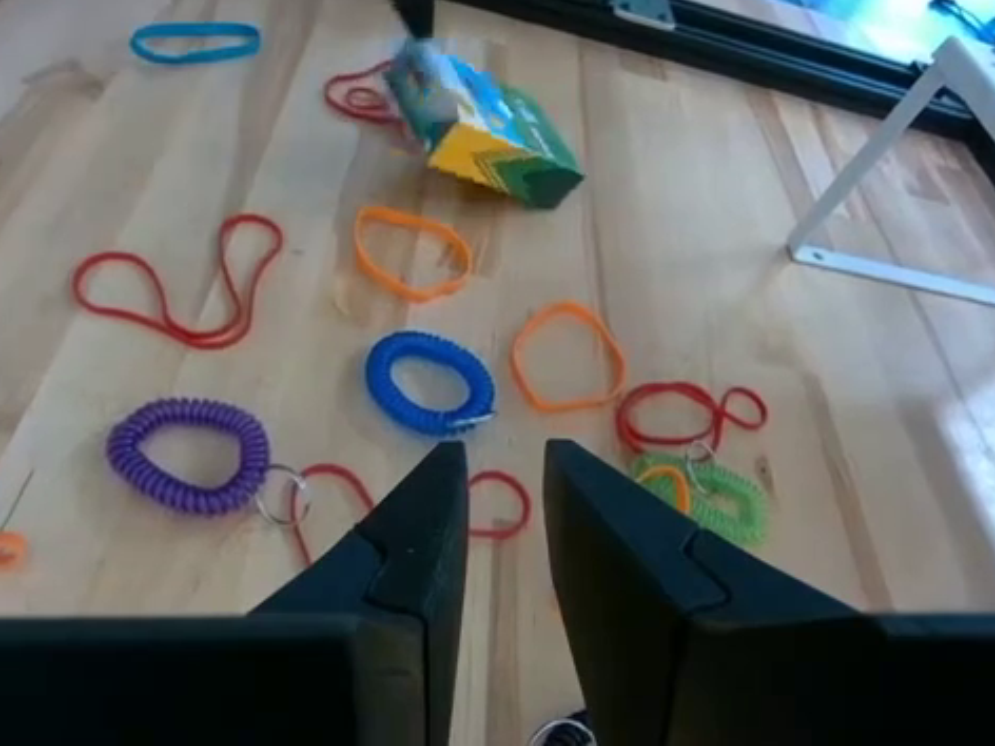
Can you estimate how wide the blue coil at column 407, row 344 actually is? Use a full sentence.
In reality, the blue coil at column 407, row 344 is 52 millimetres wide.

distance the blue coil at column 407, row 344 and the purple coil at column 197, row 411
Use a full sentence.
Going straight from the blue coil at column 407, row 344 to the purple coil at column 197, row 411 covers 91 millimetres.

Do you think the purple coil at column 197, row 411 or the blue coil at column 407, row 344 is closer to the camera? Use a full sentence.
Of the purple coil at column 197, row 411 and the blue coil at column 407, row 344, the shallower in depth is the purple coil.

